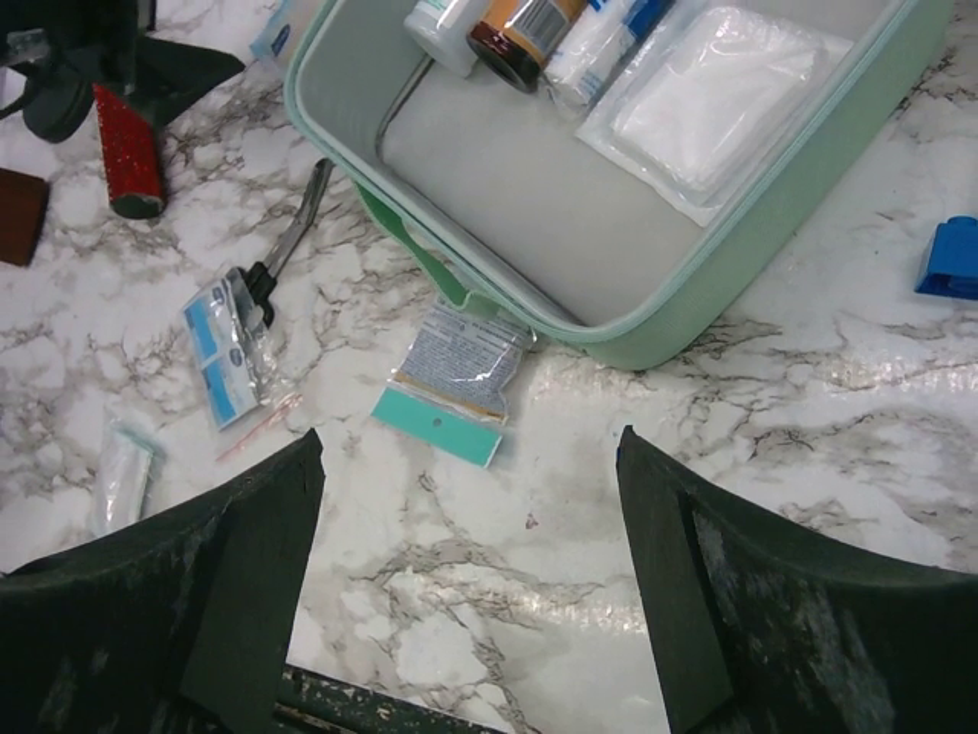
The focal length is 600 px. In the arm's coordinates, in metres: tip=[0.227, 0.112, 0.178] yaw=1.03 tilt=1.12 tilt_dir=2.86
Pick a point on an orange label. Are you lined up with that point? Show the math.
Orange label: pixel (535, 23)
Going straight down, the gripper lands at: (642, 465)
Error right in the image ≈ -0.029 m
Error up in the image ≈ 0.223 m
Image right, in the arm's axes = (cos(yaw), sin(yaw)) = (cos(1.03), sin(1.03)) = (0.515, 0.857)
Image up, in the arm's axes = (-sin(yaw), cos(yaw)) = (-0.857, 0.515)
Move = error right × image right + error up × image up = -0.029 × (0.515, 0.857) + 0.223 × (-0.857, 0.515) = (-0.206, 0.090) m
Target = tip + move = (0.227, 0.112) + (-0.206, 0.090) = (0.021, 0.202) m
Length of the move = √((-0.206)² + 0.090²) = 0.225 m
Lined up (within 0.02 m)? 0.225 ≥ 0.02, so no
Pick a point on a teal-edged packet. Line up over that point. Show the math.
Teal-edged packet: pixel (443, 398)
Going straight down, the gripper lands at: (642, 465)
Error right in the image ≈ -0.104 m
Error up in the image ≈ 0.039 m
Image right, in the arm's axes = (cos(yaw), sin(yaw)) = (cos(1.03), sin(1.03)) = (0.515, 0.857)
Image up, in the arm's axes = (-sin(yaw), cos(yaw)) = (-0.857, 0.515)
Move = error right × image right + error up × image up = -0.104 × (0.515, 0.857) + 0.039 × (-0.857, 0.515) = (-0.087, -0.069) m
Target = tip + move = (0.227, 0.112) + (-0.087, -0.069) = (0.140, 0.043) m
Length of the move = √((-0.087)² + (-0.069)²) = 0.111 m
Lined up before the move (within 0.02 m)? 0.111 ≥ 0.02, so no
